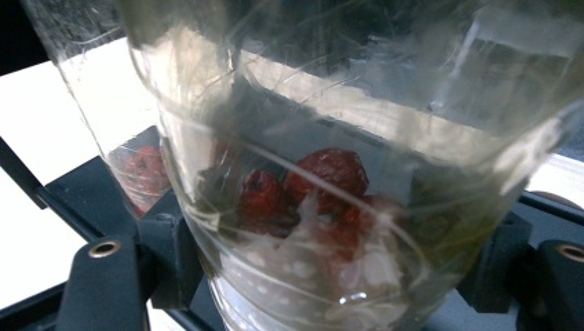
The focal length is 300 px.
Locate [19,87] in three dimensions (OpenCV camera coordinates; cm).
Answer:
(-30.2, -8.6, 33.1)

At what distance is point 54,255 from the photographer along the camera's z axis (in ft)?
0.600

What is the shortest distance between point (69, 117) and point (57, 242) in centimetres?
15.3

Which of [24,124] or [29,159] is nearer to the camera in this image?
[29,159]

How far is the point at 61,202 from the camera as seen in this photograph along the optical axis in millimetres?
197

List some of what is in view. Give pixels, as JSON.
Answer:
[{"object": "jar", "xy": [324, 171]}]

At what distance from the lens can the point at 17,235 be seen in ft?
0.633

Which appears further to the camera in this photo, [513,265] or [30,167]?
[30,167]

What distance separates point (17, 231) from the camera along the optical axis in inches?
7.69

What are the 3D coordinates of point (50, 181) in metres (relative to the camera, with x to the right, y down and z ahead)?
(-0.184, 0.012, 0.226)

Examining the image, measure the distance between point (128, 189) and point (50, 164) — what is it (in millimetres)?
155

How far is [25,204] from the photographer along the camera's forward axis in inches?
8.30

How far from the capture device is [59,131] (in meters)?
0.273

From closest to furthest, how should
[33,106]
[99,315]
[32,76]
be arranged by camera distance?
[99,315]
[33,106]
[32,76]

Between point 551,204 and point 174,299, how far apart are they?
0.808ft

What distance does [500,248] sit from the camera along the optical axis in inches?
2.62

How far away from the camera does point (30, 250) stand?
186 millimetres

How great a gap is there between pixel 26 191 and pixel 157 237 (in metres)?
0.195
